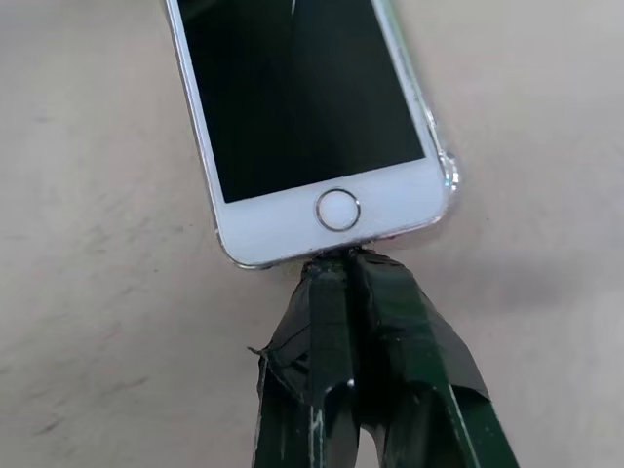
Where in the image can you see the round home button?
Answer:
338,209
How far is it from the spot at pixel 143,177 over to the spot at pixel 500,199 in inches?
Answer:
4.0 in.
